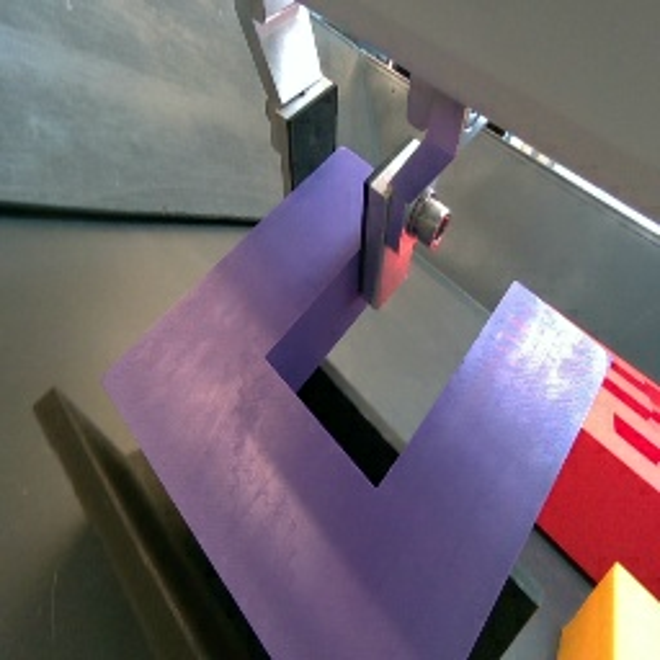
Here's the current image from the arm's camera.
Between the surface at <287, 351> and the surface at <444, 37>, the one that comes first in depth is the surface at <444, 37>.
Measured in 3D, the distance from the surface at <287, 351> to the surface at <416, 300> is 27 cm.
The surface at <364, 204> lies at roughly 17 cm from the camera.
Between the surface at <295, 42> and the surface at <364, 204>, the distance is 7 cm.
Comparing the surface at <416, 300> with the surface at <37, 429>, the object at greater depth is the surface at <416, 300>.
Out of the surface at <194, 496> and the surface at <295, 42>, the one further from the camera is the surface at <295, 42>.
distance from the surface at <444, 37> to the surface at <37, 429> is roughly 16 cm
